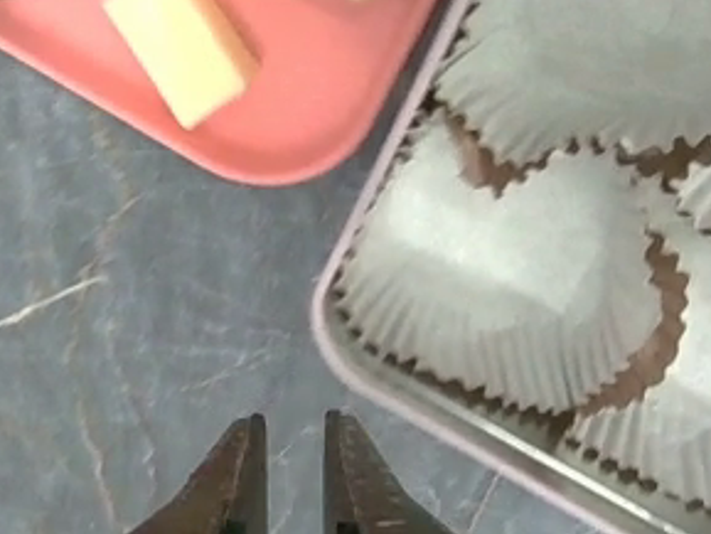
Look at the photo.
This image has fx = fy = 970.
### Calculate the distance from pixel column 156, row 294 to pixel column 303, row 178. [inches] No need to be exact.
3 in

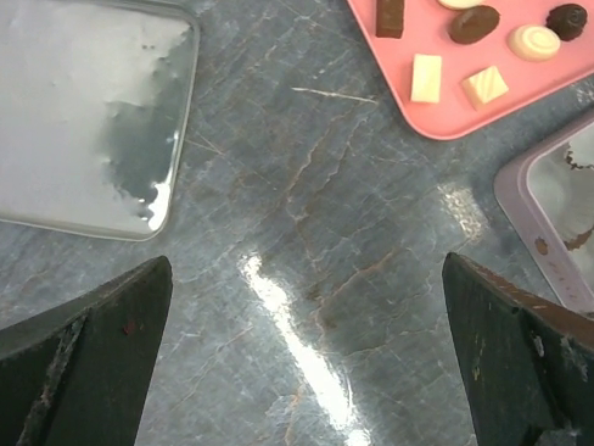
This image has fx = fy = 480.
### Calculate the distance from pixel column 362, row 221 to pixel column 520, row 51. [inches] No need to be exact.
7 in

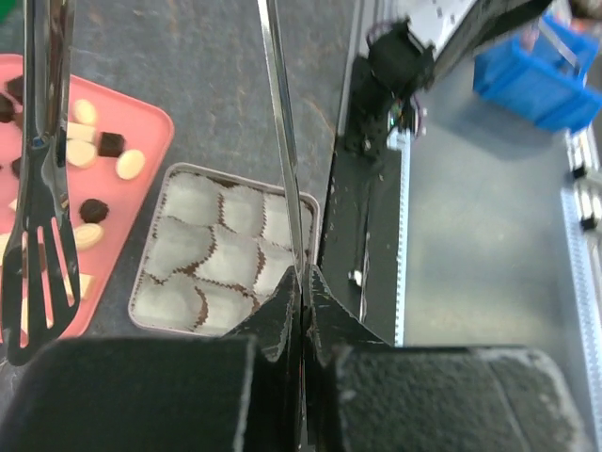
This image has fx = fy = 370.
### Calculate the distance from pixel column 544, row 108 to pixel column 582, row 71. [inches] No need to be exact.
5 in

